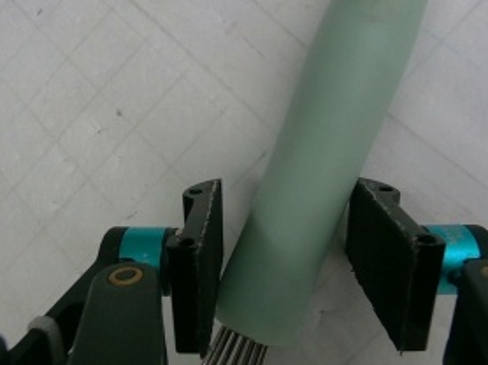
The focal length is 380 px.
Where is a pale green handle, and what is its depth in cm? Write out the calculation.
Pixel: (364, 39)
Edge pixels: (279, 138), (359, 170)
Apparent size = √((359 - 279)² + (170 - 138)²) = 86 px
Actual size ≈ 2.0 cm
Depth = focal length · actual size / apparent size = 380 · 2.0 / 86 = 8.8 cm
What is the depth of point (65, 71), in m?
0.14
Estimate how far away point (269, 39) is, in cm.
12.1
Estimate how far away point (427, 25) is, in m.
0.11
